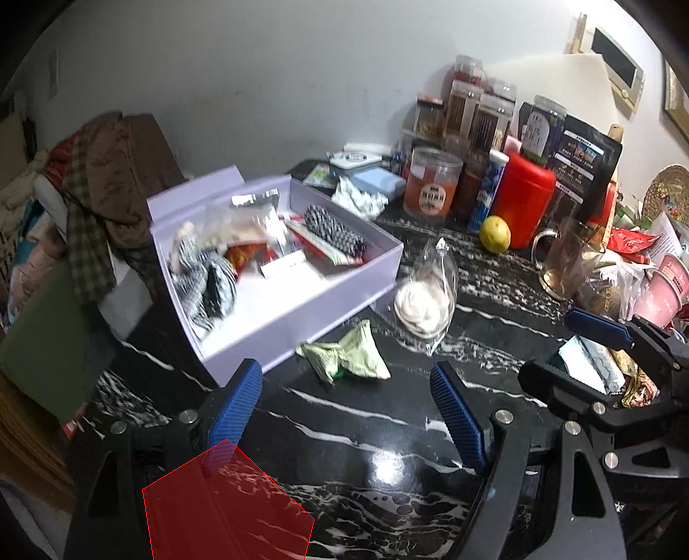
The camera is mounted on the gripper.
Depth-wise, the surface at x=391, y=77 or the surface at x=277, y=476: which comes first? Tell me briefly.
the surface at x=277, y=476
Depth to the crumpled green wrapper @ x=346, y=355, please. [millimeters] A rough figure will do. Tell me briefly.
223 mm, roughly.
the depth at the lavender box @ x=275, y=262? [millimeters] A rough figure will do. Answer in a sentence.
The depth is 302 mm.
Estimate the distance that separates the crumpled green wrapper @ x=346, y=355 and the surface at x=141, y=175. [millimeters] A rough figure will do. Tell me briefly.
Estimated: 771 mm.
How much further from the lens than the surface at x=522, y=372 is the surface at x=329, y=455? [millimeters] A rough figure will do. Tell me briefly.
About 72 mm further away.
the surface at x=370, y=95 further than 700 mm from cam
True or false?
False
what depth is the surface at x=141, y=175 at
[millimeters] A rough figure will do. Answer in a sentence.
The camera is 539 mm from the surface at x=141, y=175.
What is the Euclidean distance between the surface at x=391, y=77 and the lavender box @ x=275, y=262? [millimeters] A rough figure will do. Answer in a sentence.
My estimate is 482 mm.
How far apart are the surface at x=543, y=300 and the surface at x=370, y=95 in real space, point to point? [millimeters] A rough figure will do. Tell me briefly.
Roughly 532 mm in a straight line.
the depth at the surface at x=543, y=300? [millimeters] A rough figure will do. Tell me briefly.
Roughly 310 mm.
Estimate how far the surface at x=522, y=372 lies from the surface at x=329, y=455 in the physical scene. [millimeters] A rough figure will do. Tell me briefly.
approx 150 mm
